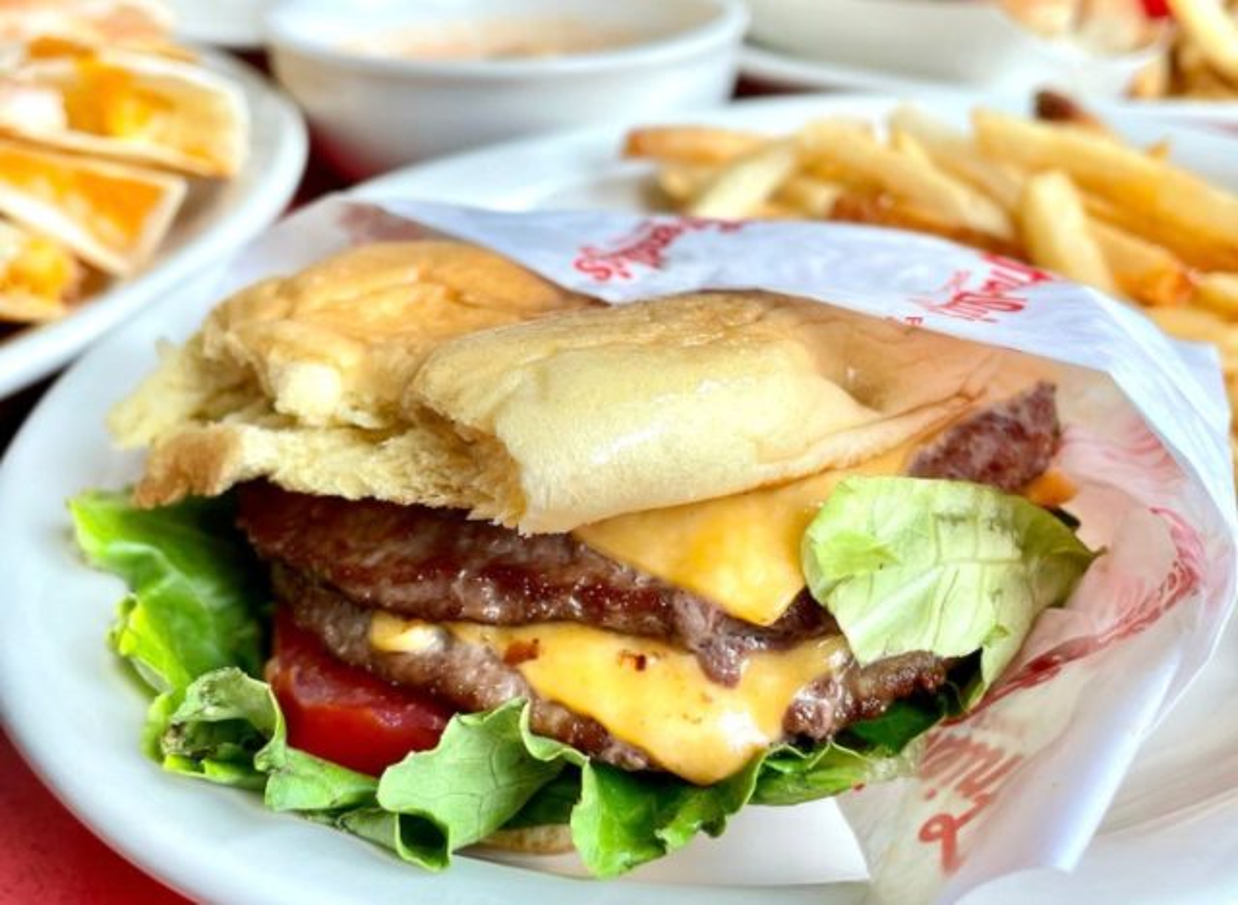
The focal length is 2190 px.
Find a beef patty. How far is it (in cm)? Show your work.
Pixel: (583, 586)
Edges: (287, 604), (1047, 465)
Apparent span = sqrt((1047 - 287)^2 + (604 - 465)^2) = 773 px
True span: about 9.6 cm
Depth = focal length * true span / apparent span = 2190 * 9.6 / 773 = 27.2 cm
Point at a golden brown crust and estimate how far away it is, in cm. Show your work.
Pixel: (530, 389)
Edges: (120, 405), (987, 381)
Apparent span = sqrt((987 - 120)^2 + (405 - 381)^2) = 867 px
True span: about 11.1 cm
Depth = focal length * true span / apparent span = 2190 * 11.1 / 867 = 28.0 cm
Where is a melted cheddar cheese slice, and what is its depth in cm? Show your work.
Pixel: (648, 687)
Edges: (370, 633), (784, 714)
Apparent span = sqrt((784 - 370)^2 + (714 - 633)^2) = 422 px
True span: about 5.1 cm
Depth = focal length * true span / apparent span = 2190 * 5.1 / 422 = 26.5 cm
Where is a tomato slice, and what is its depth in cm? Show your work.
Pixel: (347, 704)
Edges: (271, 660), (426, 749)
Apparent span = sqrt((426 - 271)^2 + (749 - 660)^2) = 179 px
True span: about 2.3 cm
Depth = focal length * true span / apparent span = 2190 * 2.3 / 179 = 28.1 cm
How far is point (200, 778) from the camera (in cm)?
26.3
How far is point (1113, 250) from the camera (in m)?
0.371
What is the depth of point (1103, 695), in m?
0.272
